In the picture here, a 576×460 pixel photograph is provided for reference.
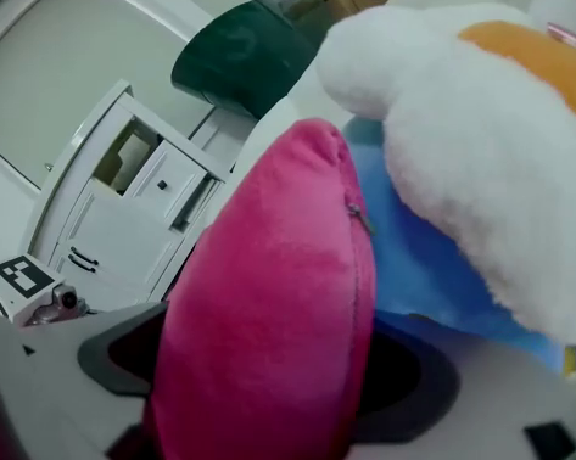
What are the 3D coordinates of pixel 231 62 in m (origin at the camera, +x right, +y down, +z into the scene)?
(-0.216, -0.722, 0.583)

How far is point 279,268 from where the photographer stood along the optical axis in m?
0.070

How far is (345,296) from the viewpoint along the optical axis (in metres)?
0.071

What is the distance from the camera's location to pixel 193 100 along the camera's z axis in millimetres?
1031

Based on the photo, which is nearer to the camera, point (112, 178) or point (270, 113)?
point (270, 113)

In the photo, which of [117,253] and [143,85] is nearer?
[117,253]

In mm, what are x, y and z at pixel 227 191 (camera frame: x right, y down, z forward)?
(-152, -96, 436)

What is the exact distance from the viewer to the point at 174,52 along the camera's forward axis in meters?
0.835

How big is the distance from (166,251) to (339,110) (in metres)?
0.762

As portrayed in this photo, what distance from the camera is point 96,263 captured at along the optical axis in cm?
48.8

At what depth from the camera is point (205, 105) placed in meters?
1.093

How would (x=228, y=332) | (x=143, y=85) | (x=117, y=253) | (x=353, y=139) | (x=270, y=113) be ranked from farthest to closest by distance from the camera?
(x=143, y=85) > (x=117, y=253) > (x=270, y=113) > (x=353, y=139) > (x=228, y=332)

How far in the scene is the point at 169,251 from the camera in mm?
662

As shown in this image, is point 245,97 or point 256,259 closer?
point 256,259

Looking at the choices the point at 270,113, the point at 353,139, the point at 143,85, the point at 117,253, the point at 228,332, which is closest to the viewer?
the point at 228,332

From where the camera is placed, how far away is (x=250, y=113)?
948 millimetres

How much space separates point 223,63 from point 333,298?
3.053 ft

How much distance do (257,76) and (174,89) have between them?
2.466 feet

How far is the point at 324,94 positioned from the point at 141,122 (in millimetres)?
655

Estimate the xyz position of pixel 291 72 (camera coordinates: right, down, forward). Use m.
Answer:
(0.043, -0.745, 0.703)

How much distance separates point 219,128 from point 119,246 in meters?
0.941

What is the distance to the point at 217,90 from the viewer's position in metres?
0.718

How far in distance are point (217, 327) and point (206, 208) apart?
2.432 ft
